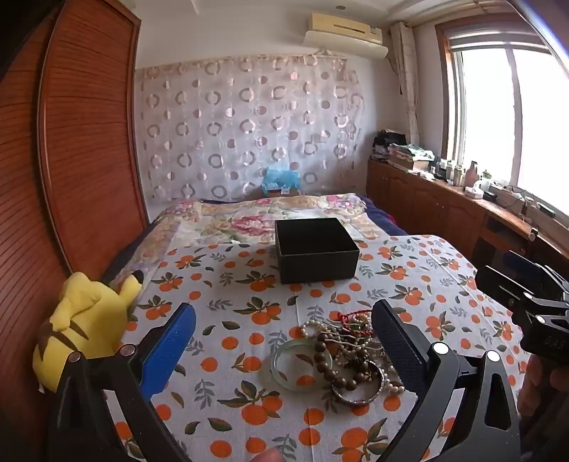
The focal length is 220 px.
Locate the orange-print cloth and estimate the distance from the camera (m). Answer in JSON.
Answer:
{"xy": [248, 295], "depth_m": 0.329}

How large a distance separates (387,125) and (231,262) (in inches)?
96.06

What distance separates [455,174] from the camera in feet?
4.29

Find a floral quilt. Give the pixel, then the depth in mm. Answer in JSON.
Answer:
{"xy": [266, 213], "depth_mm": 1376}

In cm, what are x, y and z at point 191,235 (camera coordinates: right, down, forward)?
(-48.9, -3.4, 108.8)

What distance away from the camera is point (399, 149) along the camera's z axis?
1625 mm

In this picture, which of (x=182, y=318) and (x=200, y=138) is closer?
(x=182, y=318)

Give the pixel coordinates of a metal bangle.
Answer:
(359, 391)

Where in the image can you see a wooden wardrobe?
[71,141]

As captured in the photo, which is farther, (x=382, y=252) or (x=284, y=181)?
(x=284, y=181)

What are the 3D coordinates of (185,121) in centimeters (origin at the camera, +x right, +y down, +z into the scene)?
(-93.5, -114.6, 170.5)

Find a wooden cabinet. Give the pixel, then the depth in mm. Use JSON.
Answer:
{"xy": [445, 198], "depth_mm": 1229}

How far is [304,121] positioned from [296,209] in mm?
1100

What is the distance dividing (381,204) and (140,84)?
278.2 cm

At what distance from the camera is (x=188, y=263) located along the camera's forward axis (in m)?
0.40

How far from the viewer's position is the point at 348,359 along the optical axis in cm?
22.1

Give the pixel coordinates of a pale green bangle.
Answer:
[301, 365]

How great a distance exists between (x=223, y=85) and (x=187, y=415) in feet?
7.35

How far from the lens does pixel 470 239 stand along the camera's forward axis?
1.03 m

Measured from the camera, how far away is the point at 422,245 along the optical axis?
1.481ft

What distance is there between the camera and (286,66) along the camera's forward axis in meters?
1.61

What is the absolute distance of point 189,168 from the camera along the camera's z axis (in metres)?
1.93

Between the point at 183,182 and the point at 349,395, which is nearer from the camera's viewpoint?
the point at 349,395
